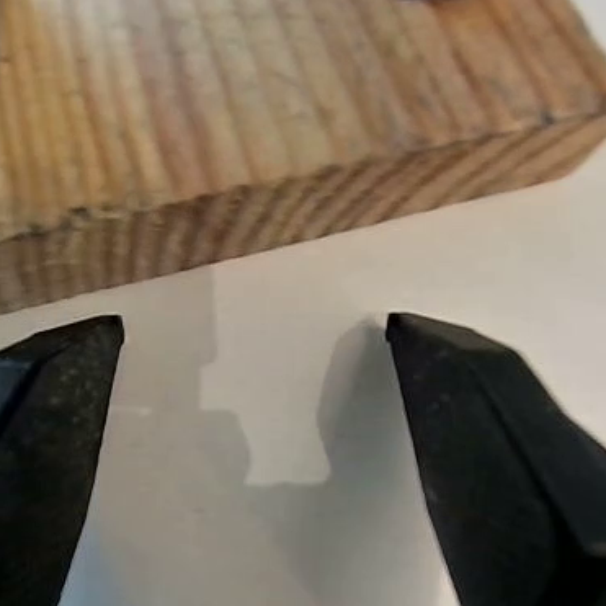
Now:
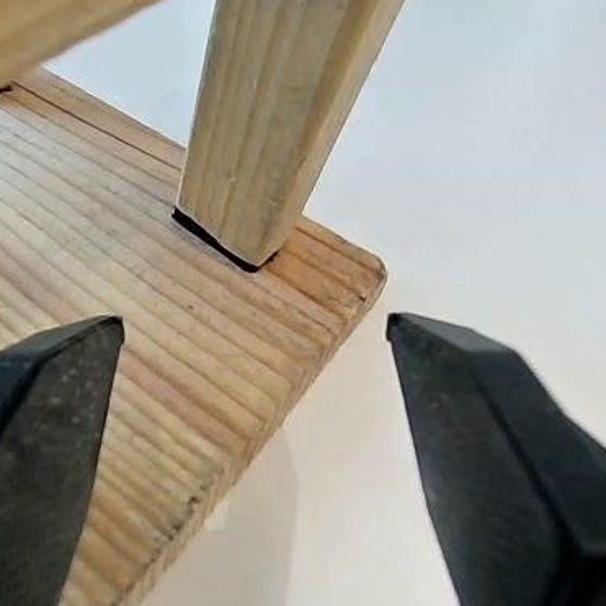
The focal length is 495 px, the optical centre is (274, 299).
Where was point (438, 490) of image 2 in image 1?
on the gripper
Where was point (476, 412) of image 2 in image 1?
on the gripper
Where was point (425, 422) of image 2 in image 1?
on the gripper
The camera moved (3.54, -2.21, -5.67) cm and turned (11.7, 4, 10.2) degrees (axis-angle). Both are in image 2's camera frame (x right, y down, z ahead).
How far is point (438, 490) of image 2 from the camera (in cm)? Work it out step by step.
In image 1: it moves with the camera, so can't triangulate
Depth: about 7.8 cm
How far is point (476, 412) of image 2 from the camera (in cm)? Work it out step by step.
In image 1: it moves with the camera, so can't triangulate
Depth: about 6.7 cm
